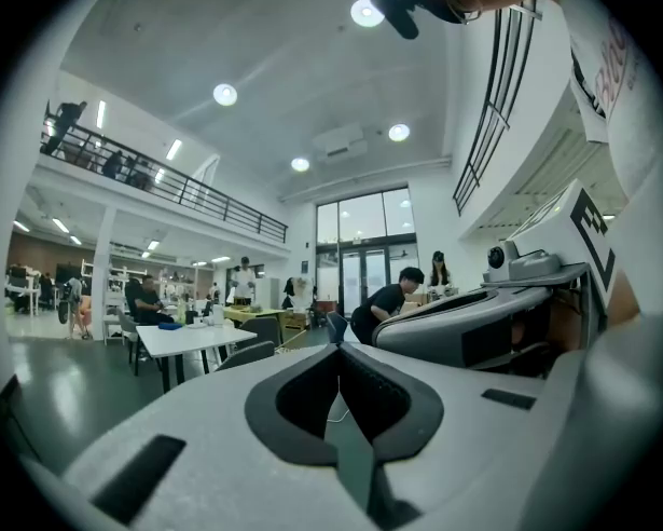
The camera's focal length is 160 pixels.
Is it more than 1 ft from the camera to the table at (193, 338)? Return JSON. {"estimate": true}
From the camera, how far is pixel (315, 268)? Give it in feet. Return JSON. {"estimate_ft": 18.2}
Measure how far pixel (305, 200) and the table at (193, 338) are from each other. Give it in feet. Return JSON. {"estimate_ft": 19.5}
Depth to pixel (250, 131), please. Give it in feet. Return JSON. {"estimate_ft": 11.1}
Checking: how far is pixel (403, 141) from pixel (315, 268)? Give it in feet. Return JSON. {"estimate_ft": 15.6}
